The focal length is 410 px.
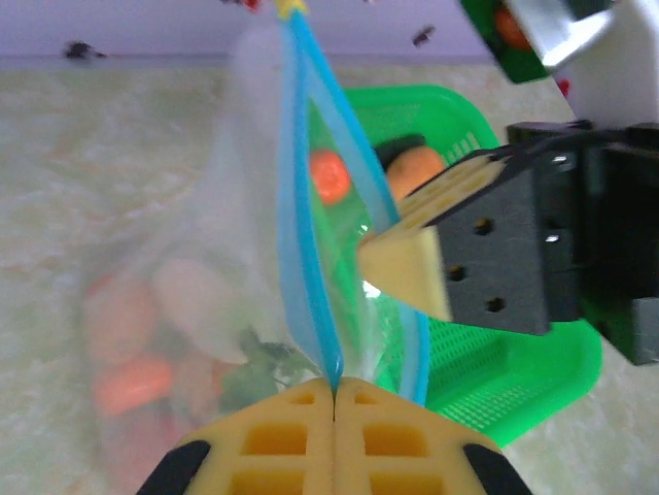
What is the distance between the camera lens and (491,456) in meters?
0.060

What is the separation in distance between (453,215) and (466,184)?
2.2 cm

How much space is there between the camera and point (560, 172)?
0.130m

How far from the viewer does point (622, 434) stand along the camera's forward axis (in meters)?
0.506

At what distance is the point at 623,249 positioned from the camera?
0.397ft

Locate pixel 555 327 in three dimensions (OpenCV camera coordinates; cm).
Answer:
(25.3, 9.0, 45.0)

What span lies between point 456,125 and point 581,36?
40.4 cm

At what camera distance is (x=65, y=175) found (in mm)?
401

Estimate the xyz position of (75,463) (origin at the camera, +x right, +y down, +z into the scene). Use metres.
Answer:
(-0.203, 0.172, 0.320)

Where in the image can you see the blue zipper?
(310, 259)

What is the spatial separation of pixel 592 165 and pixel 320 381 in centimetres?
10.8

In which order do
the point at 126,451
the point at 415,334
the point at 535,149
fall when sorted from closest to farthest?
the point at 535,149 → the point at 415,334 → the point at 126,451

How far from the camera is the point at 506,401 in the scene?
1.280ft

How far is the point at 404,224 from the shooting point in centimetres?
15.2

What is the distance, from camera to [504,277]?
0.439 ft

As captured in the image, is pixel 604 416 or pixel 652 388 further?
pixel 652 388

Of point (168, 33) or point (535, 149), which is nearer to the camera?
point (535, 149)

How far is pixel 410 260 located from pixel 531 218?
0.041 meters
